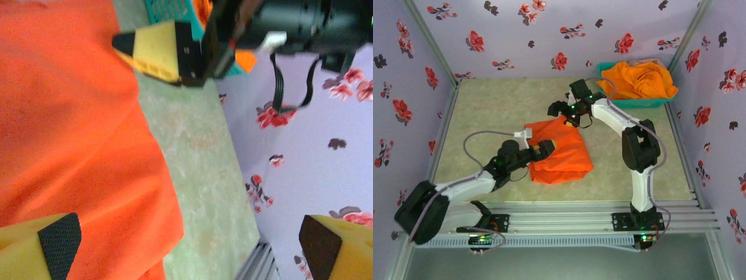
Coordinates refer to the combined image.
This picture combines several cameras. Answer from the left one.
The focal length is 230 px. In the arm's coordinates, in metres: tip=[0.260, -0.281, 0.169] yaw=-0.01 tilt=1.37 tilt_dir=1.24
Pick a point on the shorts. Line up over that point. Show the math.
Shorts: pixel (70, 146)
Going straight down, the gripper lands at: (7, 253)
Offset right in the picture ~ -0.014 m (measured in the arm's xy plane; from this camera angle, the point appears right of the landing spot)
Offset up in the picture ~ 0.065 m
Picture right, in the arm's axes = (cos(yaw), sin(yaw)) = (cos(-0.01), sin(-0.01)) = (1.000, -0.010)
Picture up, in the arm's axes = (-sin(yaw), cos(yaw)) = (0.010, 1.000)
Move = offset right * picture right + offset up * picture up = -0.014 * (1.000, -0.010) + 0.065 * (0.010, 1.000) = (-0.013, 0.065) m
New position = tip + move = (0.260, -0.281) + (-0.013, 0.065) = (0.247, -0.216) m
Distance to move = sqrt((-0.013)**2 + 0.065**2) = 0.066 m
Lined up already (within 0.02 m)? 0.066 >= 0.02, so no
